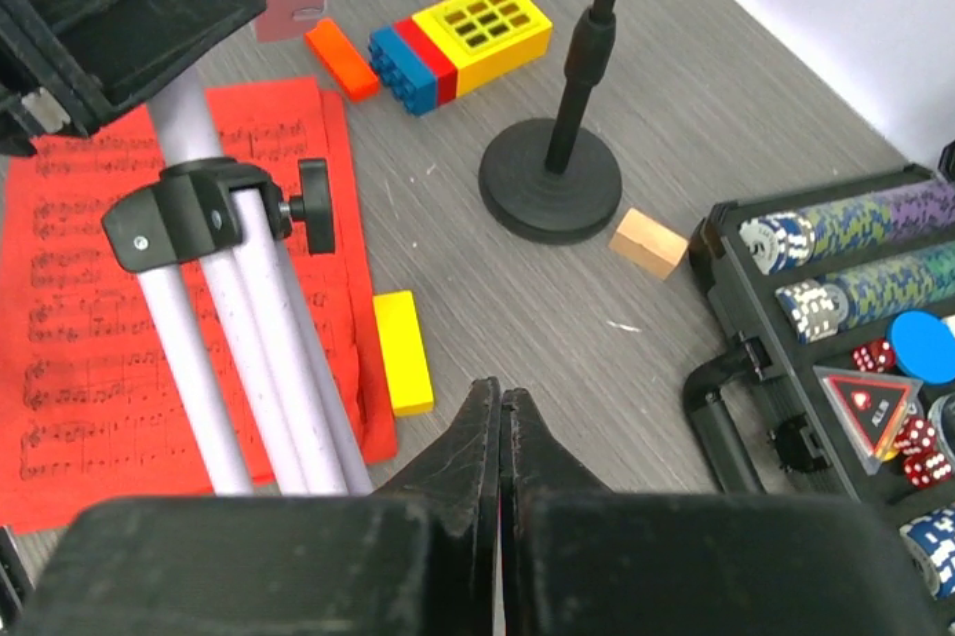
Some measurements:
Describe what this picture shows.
A gripper's dark jaws point down at a grey wood-look surface holding toy blocks, a folded tripod, a round-based stand, a red item printed with music notes and a case of poker chips.
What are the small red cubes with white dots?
They are dice.
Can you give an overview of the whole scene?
A grey wood-grain surface is seen from above, with the gripper's dark jaws at the bottom edge. On the left, white tripod legs with a black clamp lie over a flat red item printed with sheet music, and colourful blocks sit near the top and middle. A black stand with a round base is near the top, and an open black case with poker chips and dice is on the right.
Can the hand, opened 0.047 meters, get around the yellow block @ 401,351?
yes
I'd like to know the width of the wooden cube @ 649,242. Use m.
0.033
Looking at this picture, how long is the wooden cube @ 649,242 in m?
0.051
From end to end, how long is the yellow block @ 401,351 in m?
0.079
